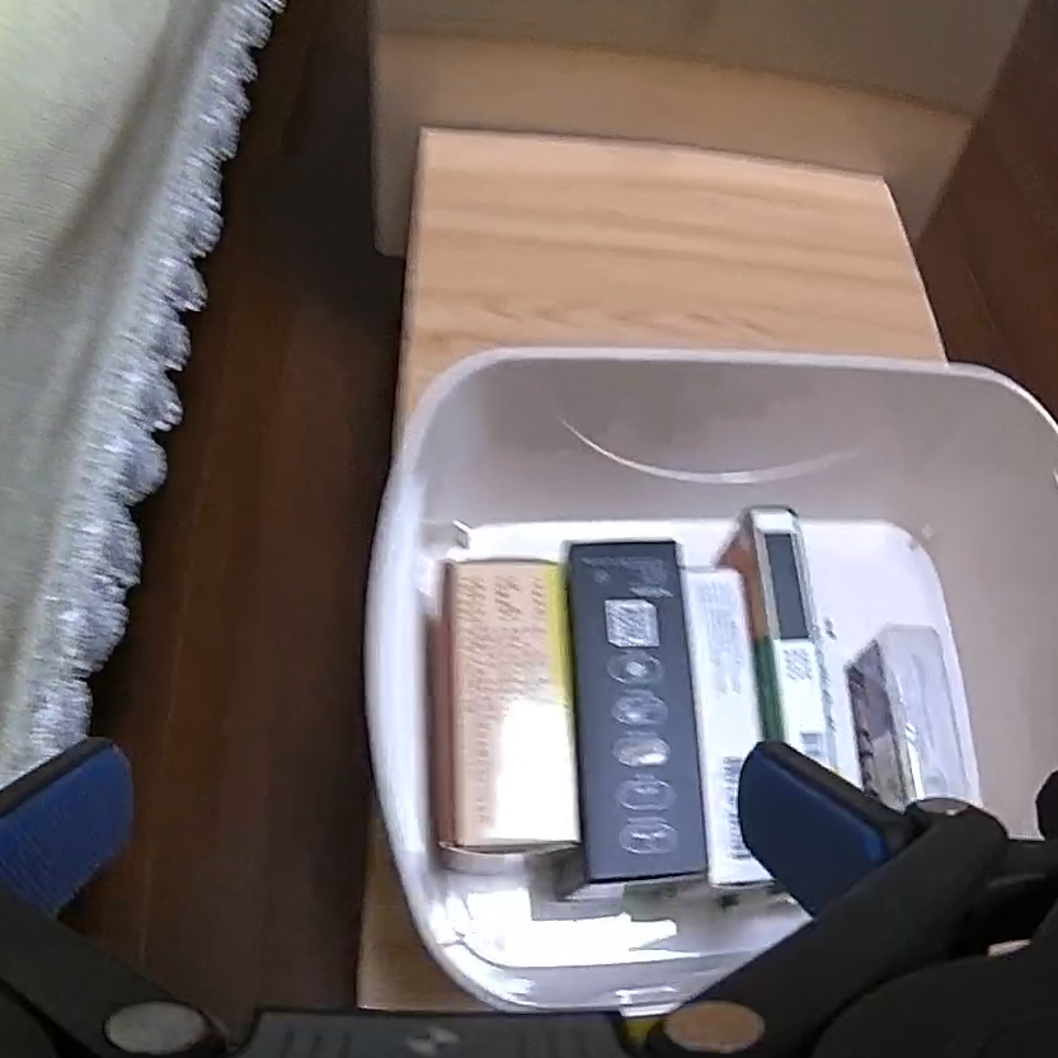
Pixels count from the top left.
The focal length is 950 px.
Prompt: Please work out how wide the black box near column 631, row 703 is. Report lengths in meters. Answer in JSON.
Response: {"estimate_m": 0.043}

Prompt: Distance between the small wooden table near column 638, row 245 and the black box near column 631, row 703 please
Report lengths in meters. Answer in JSON.
Response: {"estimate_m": 0.309}

